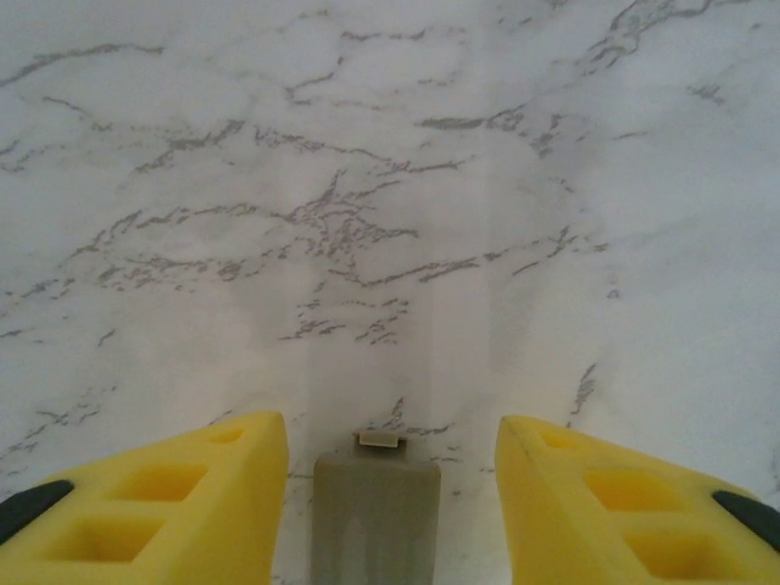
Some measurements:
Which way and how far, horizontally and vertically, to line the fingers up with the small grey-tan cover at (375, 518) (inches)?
left by 0.1, down by 0.5
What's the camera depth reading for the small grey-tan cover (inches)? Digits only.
3.6
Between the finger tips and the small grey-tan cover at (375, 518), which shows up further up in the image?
the finger tips
